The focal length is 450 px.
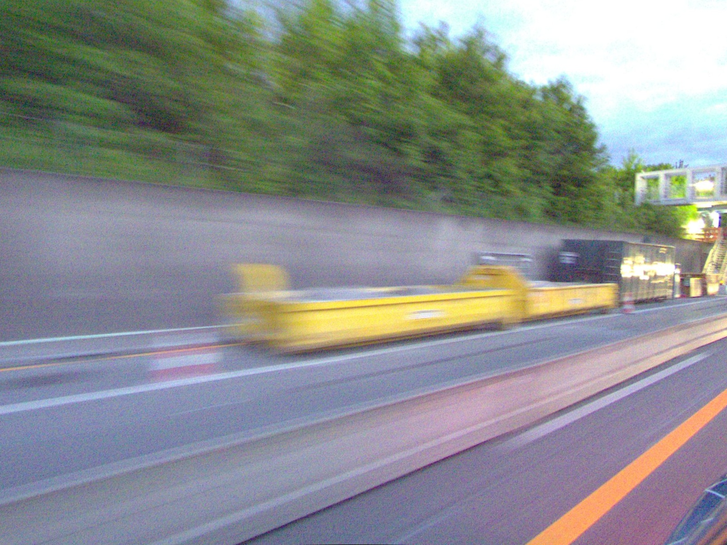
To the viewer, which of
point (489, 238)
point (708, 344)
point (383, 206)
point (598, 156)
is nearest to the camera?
point (708, 344)

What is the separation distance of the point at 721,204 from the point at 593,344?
137 ft

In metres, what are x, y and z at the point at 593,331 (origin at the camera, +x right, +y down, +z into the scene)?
(5.42, 1.33, 10.72)

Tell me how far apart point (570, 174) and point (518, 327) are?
16737 millimetres

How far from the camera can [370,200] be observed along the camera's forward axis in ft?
45.6

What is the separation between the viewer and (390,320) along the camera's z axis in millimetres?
8126

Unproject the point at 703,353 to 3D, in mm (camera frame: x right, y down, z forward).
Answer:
(6018, 1384, 8095)

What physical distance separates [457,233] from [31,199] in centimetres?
1206

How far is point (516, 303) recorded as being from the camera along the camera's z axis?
12.1m

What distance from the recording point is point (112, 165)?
10.4 m

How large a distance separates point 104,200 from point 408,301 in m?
6.07

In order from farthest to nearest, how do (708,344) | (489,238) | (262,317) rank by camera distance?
(489,238) → (708,344) → (262,317)

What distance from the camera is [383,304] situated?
8.04 m

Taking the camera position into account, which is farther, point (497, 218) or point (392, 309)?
point (497, 218)

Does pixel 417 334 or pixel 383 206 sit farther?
pixel 383 206

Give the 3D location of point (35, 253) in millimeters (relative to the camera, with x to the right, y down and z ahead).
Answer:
(-5771, -320, 7857)

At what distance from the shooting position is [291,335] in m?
7.09

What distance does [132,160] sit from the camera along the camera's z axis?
11322mm

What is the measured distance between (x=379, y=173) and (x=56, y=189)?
9.72 metres

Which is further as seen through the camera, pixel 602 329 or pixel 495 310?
pixel 602 329

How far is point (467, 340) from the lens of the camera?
30.3 ft

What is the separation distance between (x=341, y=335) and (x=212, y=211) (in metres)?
4.55

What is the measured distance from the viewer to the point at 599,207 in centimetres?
2892
